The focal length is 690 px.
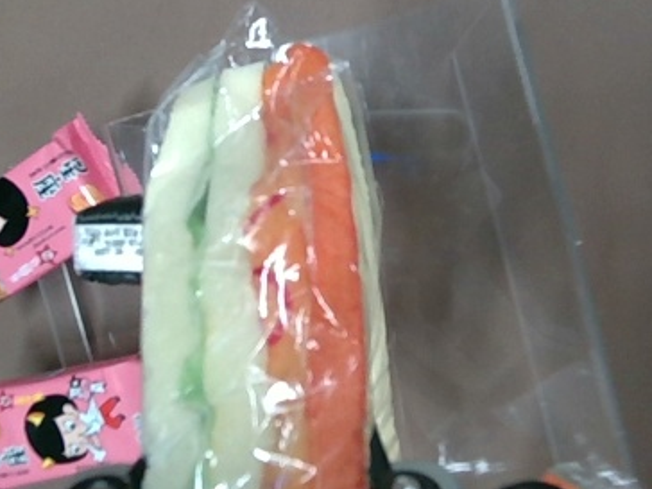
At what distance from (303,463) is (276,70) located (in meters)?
0.09

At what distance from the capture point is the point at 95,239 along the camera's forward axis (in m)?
0.23

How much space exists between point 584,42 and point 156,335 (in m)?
0.29

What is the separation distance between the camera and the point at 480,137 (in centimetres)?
35.0

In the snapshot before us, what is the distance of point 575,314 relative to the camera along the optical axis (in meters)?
0.36

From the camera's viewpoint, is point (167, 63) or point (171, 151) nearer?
point (171, 151)

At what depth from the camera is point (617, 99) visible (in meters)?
0.34

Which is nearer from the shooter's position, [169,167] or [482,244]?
[169,167]

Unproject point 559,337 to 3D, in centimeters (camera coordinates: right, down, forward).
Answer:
(12.0, 4.8, 36.1)

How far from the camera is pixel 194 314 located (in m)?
0.13

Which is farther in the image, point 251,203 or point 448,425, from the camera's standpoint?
point 448,425

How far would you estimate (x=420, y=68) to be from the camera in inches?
13.71

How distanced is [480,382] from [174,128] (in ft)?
0.86

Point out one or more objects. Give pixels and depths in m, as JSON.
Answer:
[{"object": "sandwich", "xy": [262, 350], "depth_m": 0.125}]

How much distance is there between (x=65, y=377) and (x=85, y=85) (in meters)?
0.15

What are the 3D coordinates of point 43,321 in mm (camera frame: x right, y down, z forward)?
(-160, 43, 393)

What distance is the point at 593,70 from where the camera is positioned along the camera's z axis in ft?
1.11

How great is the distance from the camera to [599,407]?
36.4 cm
